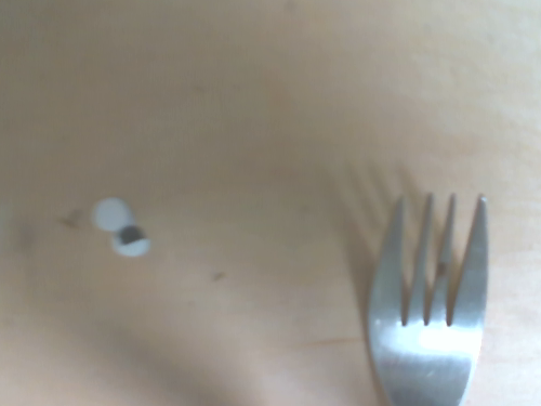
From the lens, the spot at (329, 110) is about 17 centimeters away.
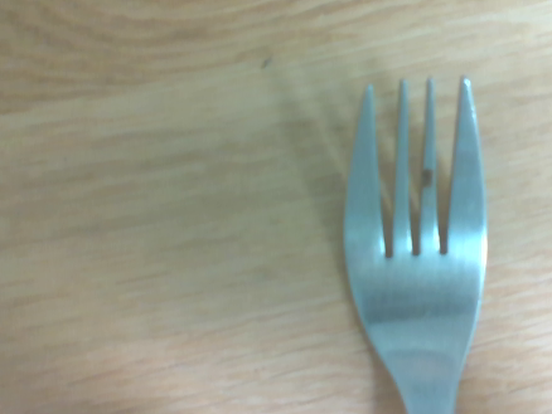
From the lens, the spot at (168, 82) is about 15 centimeters away.
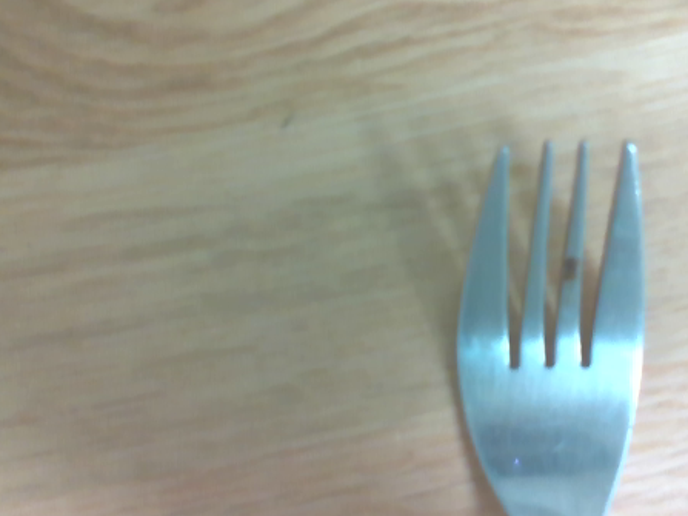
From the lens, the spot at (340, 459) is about 15 centimeters away.
